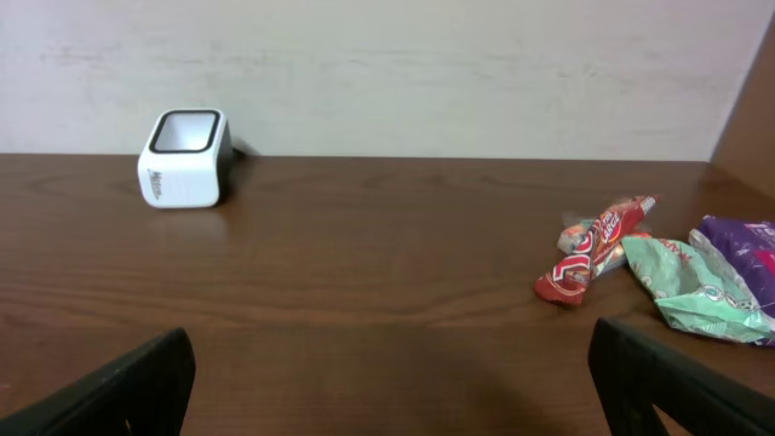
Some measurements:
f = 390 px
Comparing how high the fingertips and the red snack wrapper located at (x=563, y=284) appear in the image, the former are lower.
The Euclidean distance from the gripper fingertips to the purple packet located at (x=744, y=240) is 16.3 inches.
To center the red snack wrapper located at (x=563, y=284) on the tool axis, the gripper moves 6.0 inches right and 4.7 inches down.
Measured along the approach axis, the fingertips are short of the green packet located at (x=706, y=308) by 6.8 inches.
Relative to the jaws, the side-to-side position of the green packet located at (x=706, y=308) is 9.7 inches right.
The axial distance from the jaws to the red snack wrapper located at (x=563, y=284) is 8.3 inches.
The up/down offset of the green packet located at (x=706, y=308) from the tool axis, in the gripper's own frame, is 4.6 inches down.
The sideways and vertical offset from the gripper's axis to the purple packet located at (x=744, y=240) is 12.7 inches right and 3.7 inches down.
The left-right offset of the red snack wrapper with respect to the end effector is 6.0 inches right.
